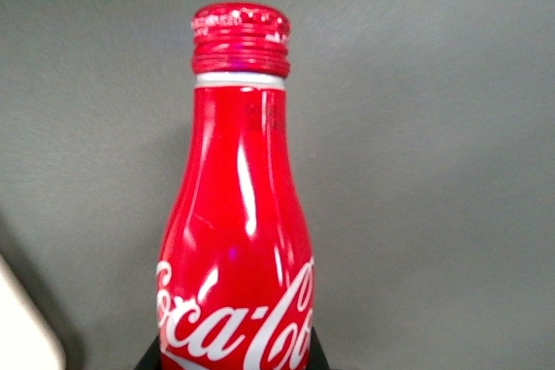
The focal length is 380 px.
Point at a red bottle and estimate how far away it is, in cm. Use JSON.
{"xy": [236, 264], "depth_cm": 10.2}
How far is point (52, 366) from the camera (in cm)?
22.0
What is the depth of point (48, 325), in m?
0.221
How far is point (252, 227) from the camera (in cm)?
10.3
